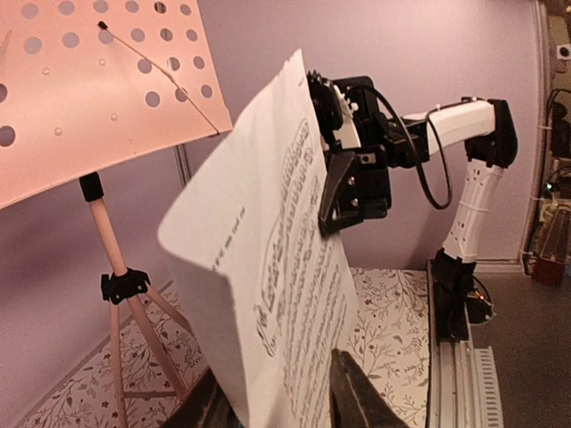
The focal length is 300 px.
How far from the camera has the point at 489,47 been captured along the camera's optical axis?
0.528 m

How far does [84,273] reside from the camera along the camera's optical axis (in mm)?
609

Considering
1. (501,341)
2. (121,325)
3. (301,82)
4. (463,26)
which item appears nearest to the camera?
(301,82)

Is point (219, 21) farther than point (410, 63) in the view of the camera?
Yes

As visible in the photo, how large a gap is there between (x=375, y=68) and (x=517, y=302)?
2.162 ft

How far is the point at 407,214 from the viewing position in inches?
30.02

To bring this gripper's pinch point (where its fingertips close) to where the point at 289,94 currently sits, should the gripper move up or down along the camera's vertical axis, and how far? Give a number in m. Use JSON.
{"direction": "up", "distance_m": 0.116}

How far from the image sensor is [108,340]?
622 millimetres

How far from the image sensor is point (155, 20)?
0.310 meters

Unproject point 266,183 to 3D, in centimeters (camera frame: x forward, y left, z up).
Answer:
(11.5, 0.6, 1.0)

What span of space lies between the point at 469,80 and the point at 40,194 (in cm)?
99.6

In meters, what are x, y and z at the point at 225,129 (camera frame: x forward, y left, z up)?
(0.398, 0.078, 0.110)

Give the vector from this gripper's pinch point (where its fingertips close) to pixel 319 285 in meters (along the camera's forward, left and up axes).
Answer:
(0.117, -0.026, -0.002)

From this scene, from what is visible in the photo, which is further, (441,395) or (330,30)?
(330,30)

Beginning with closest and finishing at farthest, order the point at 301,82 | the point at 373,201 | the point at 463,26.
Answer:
the point at 301,82 → the point at 373,201 → the point at 463,26

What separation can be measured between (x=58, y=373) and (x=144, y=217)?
0.484 metres

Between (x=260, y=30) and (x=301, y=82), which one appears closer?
(x=301, y=82)

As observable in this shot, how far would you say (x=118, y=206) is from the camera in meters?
0.713

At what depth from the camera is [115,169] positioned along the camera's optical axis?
0.701m

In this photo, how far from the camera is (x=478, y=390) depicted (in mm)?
385

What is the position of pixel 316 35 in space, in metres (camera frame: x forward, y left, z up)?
(0.670, -0.083, 0.437)

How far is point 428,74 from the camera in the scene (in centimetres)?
61.3

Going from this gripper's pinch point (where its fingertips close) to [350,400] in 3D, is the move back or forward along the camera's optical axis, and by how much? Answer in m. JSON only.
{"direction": "back", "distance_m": 0.027}

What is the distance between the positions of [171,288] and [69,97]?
2.276ft

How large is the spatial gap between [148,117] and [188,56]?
110mm

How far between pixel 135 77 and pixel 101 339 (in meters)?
0.657

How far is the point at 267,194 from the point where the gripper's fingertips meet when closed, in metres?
0.061
